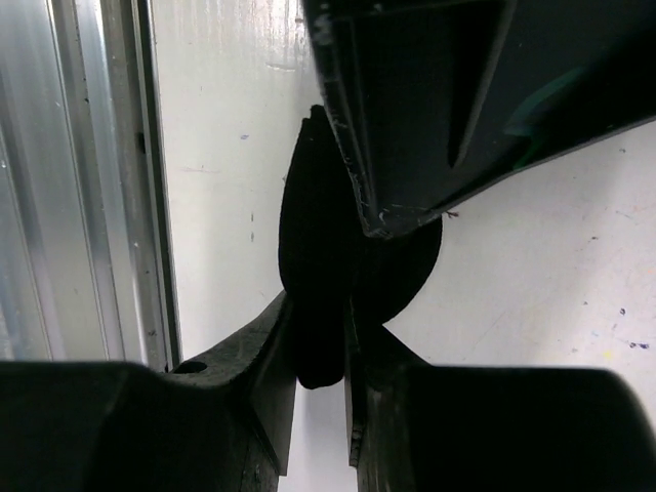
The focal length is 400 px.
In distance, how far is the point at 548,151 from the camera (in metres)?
0.08

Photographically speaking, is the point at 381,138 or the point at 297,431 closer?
the point at 381,138

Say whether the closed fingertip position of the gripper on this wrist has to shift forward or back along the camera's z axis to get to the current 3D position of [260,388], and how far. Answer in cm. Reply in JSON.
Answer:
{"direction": "back", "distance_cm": 7.5}

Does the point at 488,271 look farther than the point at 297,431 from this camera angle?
No

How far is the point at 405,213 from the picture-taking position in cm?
10.3

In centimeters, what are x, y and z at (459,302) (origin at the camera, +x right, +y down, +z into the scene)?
(4.6, 2.2, 15.1)

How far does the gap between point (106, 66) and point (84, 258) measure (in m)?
0.08

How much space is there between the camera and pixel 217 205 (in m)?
0.15

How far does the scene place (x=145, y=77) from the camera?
0.14m

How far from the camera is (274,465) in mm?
91

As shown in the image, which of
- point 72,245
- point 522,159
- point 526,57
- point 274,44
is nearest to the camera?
point 526,57

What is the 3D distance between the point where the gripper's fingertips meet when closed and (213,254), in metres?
0.05

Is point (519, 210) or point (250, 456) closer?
point (250, 456)

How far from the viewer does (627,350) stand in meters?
0.15

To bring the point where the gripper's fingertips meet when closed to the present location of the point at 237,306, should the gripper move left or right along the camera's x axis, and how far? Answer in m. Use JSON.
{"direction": "left", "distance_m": 0.035}

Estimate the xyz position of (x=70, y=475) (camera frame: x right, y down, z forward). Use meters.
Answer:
(-0.019, 0.017, 0.029)

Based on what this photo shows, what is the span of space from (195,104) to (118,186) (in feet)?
0.15

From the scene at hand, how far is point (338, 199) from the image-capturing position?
0.11m

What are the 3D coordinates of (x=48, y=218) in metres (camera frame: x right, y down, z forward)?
(-0.116, -0.010, 0.160)

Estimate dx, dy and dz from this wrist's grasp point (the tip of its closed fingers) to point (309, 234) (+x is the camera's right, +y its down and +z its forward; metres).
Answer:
(-0.003, -0.021, -0.033)

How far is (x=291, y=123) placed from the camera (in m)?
0.14

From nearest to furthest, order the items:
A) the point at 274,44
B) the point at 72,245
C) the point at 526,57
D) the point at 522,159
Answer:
the point at 526,57
the point at 522,159
the point at 274,44
the point at 72,245

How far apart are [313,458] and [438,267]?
0.11 meters

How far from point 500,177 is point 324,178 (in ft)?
0.15

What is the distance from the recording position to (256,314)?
164 mm

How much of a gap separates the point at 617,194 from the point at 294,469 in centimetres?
17.6

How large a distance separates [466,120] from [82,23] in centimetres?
13.6
